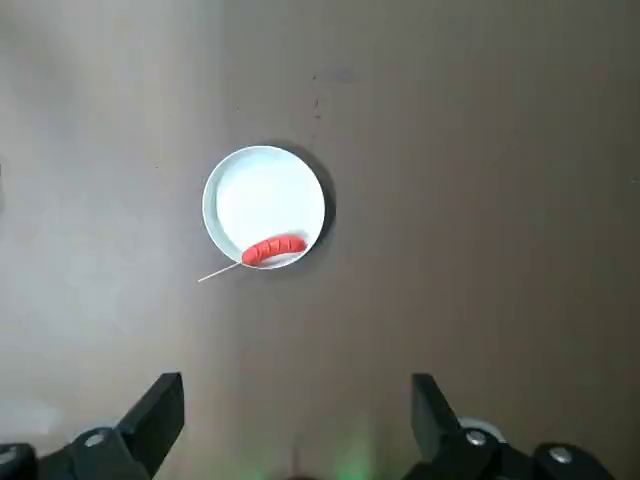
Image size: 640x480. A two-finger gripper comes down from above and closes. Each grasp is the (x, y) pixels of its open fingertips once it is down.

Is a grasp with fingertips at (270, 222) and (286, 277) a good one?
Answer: Yes

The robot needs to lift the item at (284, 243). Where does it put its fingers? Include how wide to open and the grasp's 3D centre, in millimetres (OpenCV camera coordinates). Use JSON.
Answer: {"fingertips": [[274, 228], [292, 268]], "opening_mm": 68, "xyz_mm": [-59, 11, 601]}

